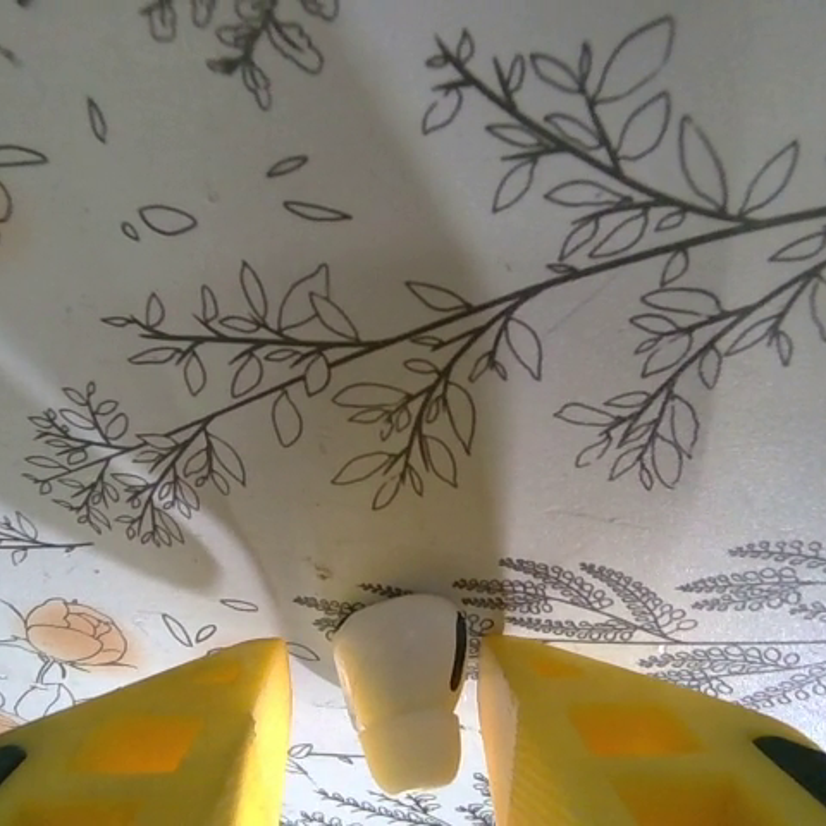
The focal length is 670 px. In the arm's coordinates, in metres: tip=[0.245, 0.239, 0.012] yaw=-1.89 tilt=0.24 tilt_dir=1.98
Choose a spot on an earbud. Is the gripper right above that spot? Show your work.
Earbud: pixel (400, 649)
Spot straight below the gripper: (385, 668)
Gap right in the picture ≈ 0.003 m
Gap up in the picture ≈ 0.008 m
Picture right, in the arm's axes = (cos(yaw), sin(yaw)) = (cos(-1.89), sin(-1.89)) = (-0.314, -0.949)
Picture up, in the arm's axes = (-sin(yaw), cos(yaw)) = (0.949, -0.314)
Move = gap right · picture right + gap up · picture up = 0.003 · (-0.314, -0.949) + 0.008 · (0.949, -0.314) = (0.007, -0.005) m
Goal = tip + move = (0.245, 0.239) + (0.007, -0.005) = (0.252, 0.234) m
Length of the move = √(0.007² + (-0.005)²) = 0.009 m
Lined up (within 0.02 m)? 0.009 < 0.02, so yes
